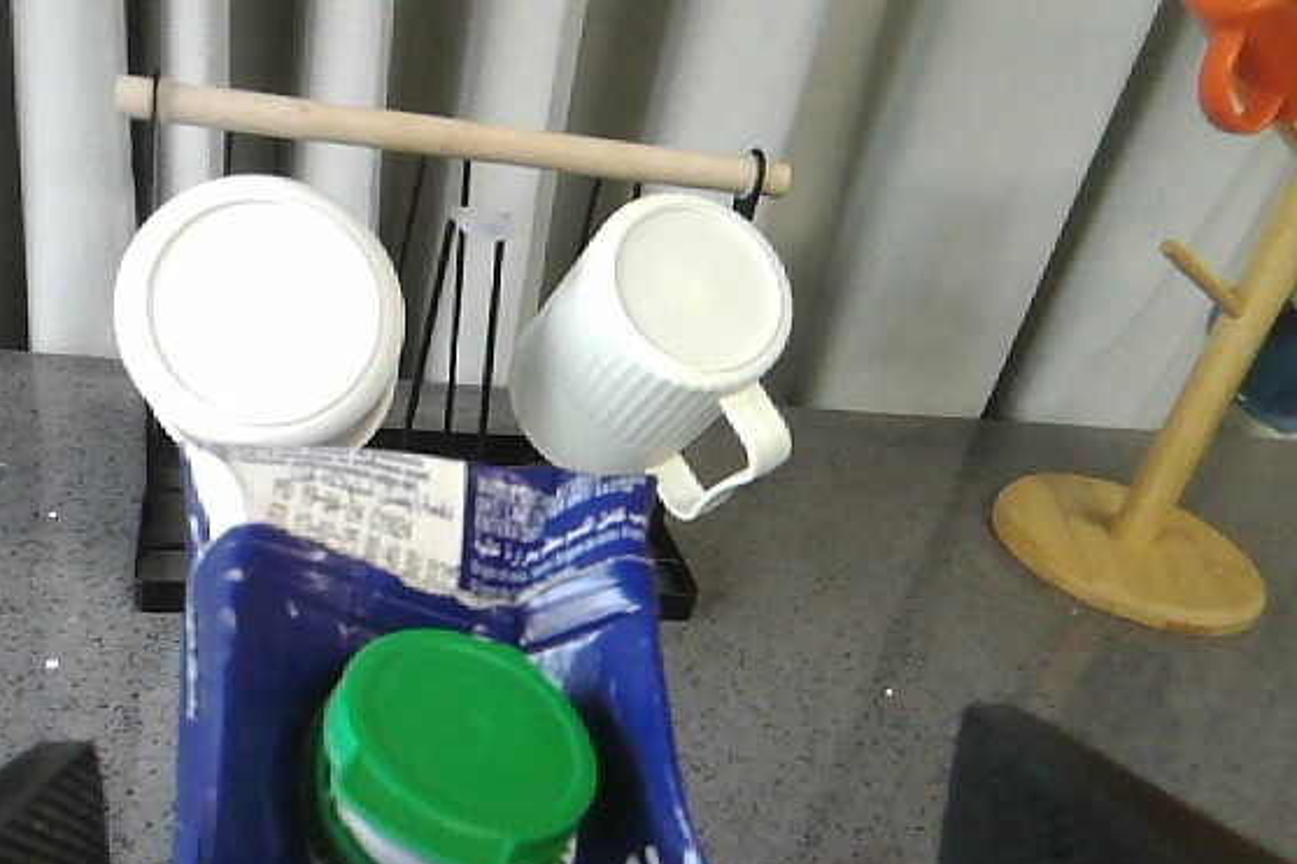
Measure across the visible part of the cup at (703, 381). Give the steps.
Physical span ~ 9.6 cm
Opposite edges: (565, 280), (790, 445)
Span in the image = sqrt((790 - 565)**2 + (445 - 280)**2) = 279 px
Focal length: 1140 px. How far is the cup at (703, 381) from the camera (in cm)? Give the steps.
Distance from the camera = focal length * physical span / span in the image = 1140 * 9.6 / 279 = 39.2 cm
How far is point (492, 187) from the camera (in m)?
0.55
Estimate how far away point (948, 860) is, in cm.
9.9
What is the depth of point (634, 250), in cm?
38.3
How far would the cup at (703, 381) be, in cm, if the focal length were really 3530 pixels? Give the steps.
Distance from the camera = focal length * physical span / span in the image = 3530 * 9.6 / 279 = 121.5 cm
